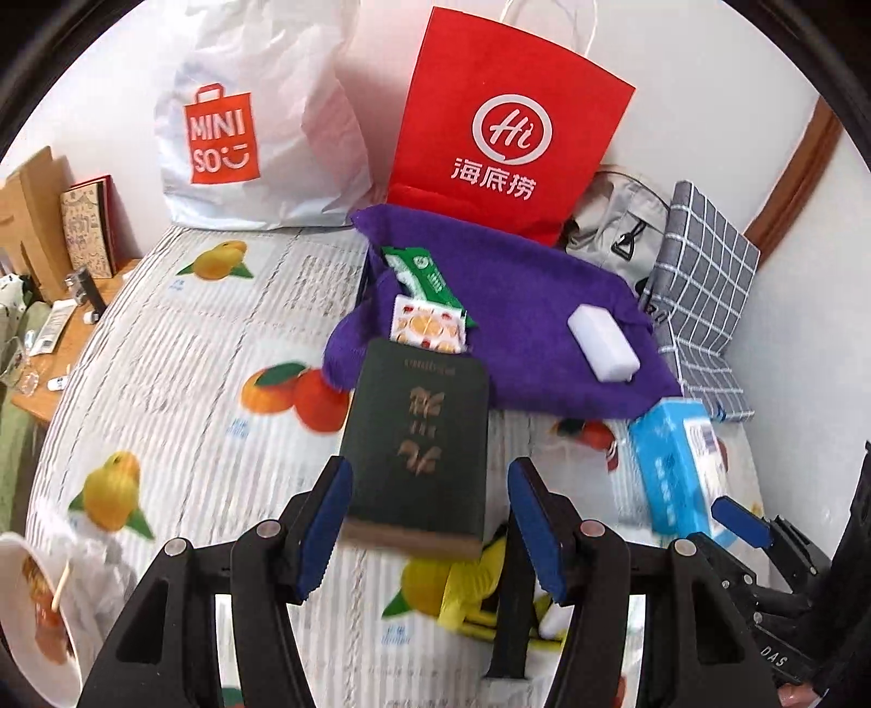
If the true camera distance of the white sponge were mistakenly recorded as the distance of the dark green book, would the recorded value for the dark green book be too high or too low? Answer: Too high.
Suppose the white sponge slid a tiny bit right within the picture. Would its on-screen distance from the green packet near x=428, y=284 grow? Answer: Yes.
If a ripple spread out evenly in all directions from the camera, which object would it pass second, the yellow glove or the white sponge? Answer: The white sponge.
If a radar at the camera scanned the scene, which of the dark green book or the green packet near x=428, y=284 would give the longer echo delay? Answer: The green packet.
If the white sponge is nudged a bit to the left in the camera view, does the horizontal gap between it and the dark green book shrink? Answer: Yes.
If a marble started at the white Miniso bag near x=255, y=126 and rolled straight toward the right edge of the photo, would it cross the photo's centre line? Answer: Yes.
